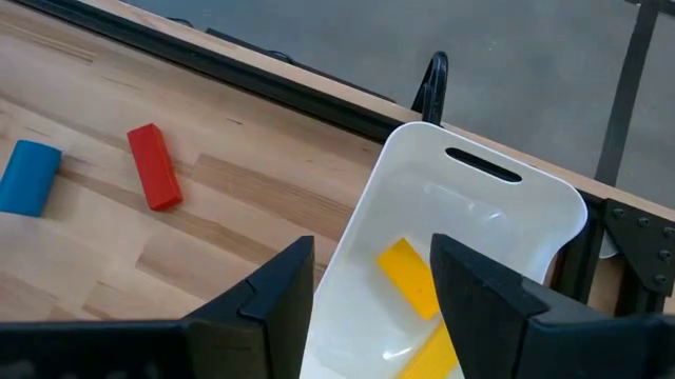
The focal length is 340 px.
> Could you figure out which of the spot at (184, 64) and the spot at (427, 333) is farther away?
the spot at (184, 64)
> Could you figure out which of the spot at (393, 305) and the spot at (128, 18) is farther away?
the spot at (128, 18)
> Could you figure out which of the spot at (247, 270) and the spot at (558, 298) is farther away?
the spot at (247, 270)
